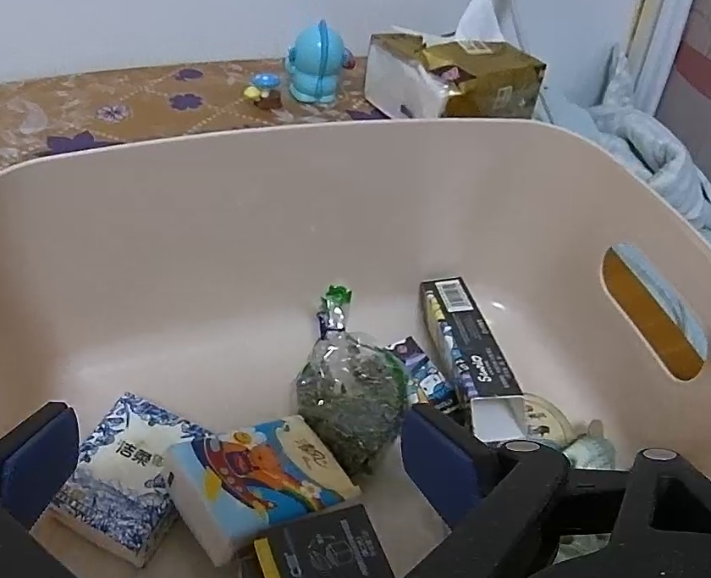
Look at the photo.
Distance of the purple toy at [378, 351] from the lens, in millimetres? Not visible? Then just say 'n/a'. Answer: n/a
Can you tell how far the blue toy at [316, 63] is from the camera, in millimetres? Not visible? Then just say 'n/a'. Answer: about 507 mm
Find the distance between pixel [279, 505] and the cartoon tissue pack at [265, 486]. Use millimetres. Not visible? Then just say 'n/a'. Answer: about 10 mm
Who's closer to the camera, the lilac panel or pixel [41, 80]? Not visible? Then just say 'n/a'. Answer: n/a
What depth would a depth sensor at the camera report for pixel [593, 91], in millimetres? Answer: about 807 mm
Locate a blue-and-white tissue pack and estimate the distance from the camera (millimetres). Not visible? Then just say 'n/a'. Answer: [124, 486], 230 mm
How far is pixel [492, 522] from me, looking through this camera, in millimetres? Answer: about 81 mm
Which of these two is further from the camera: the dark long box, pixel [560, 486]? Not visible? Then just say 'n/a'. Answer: the dark long box
